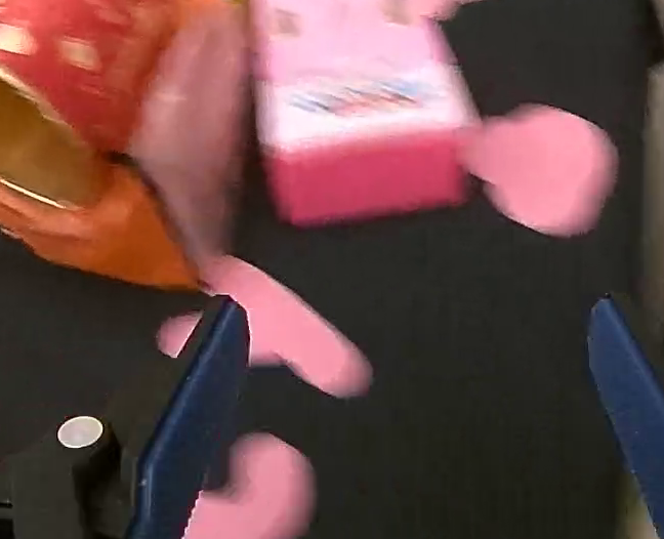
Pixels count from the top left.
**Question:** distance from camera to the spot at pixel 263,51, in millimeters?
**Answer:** 247

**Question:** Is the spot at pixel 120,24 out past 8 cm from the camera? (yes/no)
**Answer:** yes

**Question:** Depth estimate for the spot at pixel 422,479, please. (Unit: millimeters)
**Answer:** 190

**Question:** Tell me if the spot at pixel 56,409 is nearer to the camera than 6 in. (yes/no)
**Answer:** no

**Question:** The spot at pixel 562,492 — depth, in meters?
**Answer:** 0.182

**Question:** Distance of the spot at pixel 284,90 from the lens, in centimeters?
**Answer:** 23.2

